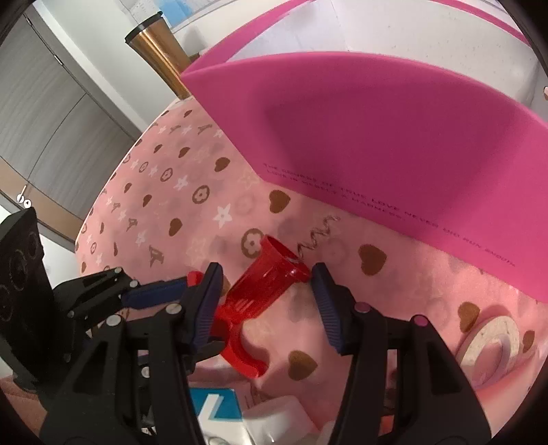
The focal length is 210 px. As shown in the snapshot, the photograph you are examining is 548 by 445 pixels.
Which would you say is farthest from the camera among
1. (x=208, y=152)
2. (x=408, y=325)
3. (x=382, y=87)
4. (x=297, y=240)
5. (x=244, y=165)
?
(x=208, y=152)

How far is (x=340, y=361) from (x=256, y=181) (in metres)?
0.14

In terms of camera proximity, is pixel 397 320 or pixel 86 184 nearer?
pixel 397 320

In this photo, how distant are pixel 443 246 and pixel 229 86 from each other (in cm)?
13.5

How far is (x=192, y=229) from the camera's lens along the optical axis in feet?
0.57

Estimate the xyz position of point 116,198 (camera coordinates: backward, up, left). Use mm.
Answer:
(-272, 27, 236)

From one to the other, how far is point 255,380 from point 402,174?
13.5 cm

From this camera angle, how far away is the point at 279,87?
0.06 meters

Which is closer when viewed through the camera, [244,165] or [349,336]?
[349,336]

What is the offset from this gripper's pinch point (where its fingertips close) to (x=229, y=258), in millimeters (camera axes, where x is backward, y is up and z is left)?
(-19, 5, 27)

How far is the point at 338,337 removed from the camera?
0.218 feet

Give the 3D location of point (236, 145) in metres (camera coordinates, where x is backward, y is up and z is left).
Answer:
(-0.131, 0.045, 0.019)

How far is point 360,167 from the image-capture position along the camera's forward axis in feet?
0.26

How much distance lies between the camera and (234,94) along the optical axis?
3.13 inches

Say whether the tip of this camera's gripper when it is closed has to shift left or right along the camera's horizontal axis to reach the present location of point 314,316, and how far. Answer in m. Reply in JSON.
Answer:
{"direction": "right", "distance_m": 0.027}

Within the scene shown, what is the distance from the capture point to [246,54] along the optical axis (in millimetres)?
109

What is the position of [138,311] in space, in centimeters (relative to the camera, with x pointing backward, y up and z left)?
(-15.6, -9.1, 11.9)

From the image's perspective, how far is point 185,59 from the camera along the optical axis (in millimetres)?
298

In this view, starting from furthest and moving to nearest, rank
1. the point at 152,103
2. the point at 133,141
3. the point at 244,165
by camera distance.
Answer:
the point at 133,141, the point at 152,103, the point at 244,165

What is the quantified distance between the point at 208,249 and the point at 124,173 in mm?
257

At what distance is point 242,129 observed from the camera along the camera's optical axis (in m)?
0.11

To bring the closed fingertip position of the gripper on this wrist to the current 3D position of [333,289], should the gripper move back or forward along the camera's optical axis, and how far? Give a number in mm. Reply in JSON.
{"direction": "back", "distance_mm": 41}

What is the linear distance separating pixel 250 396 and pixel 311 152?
0.464 feet

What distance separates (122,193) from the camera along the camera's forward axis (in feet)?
0.88

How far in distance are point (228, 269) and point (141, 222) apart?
0.14 metres

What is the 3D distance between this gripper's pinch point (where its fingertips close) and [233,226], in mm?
49

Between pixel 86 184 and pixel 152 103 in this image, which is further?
pixel 86 184
